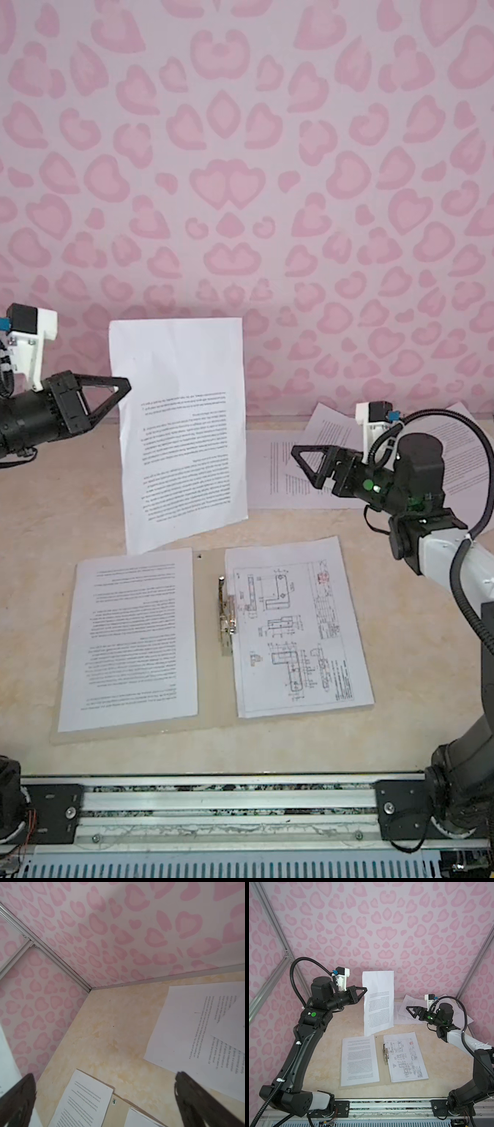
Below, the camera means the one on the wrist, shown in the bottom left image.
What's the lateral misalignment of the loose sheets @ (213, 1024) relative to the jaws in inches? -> 8.7 inches right
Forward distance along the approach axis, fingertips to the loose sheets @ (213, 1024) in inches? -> Approx. 6.8 inches
